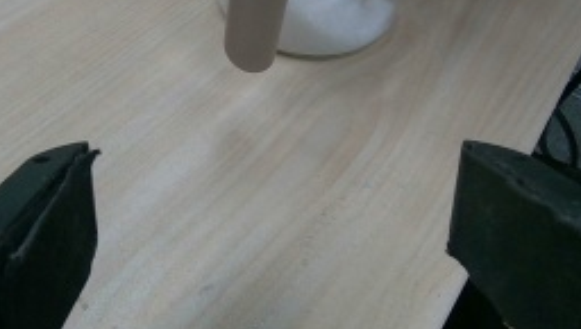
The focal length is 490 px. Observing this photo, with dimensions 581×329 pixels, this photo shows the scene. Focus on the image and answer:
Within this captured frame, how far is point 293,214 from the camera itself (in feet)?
0.521

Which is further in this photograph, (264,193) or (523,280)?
(264,193)

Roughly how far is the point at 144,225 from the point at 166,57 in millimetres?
72

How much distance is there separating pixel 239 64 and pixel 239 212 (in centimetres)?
4.7

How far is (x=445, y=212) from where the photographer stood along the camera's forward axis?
0.169 meters

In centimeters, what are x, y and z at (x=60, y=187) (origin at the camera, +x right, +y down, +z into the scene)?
(-3.9, 0.4, 8.0)

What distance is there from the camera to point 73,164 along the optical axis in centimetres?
8.7

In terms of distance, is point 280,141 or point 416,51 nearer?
point 280,141

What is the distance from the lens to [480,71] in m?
0.212

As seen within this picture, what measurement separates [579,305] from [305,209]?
9.8 centimetres

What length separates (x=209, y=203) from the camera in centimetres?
15.6

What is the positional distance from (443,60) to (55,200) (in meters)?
0.177

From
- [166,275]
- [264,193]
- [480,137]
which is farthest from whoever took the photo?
[480,137]

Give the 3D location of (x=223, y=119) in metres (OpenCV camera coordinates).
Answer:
(-0.024, -0.016, 0.175)

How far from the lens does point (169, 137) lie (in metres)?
0.167

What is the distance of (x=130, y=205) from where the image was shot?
0.492ft

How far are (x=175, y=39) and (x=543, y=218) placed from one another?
6.13 inches

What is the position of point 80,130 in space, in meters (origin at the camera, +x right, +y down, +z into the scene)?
(-0.072, -0.012, 0.162)

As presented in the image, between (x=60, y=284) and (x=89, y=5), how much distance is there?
152mm

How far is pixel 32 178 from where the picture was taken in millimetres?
79

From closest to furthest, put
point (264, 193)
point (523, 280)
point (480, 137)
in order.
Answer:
point (523, 280) → point (264, 193) → point (480, 137)

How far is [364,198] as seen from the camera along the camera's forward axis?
0.167 m
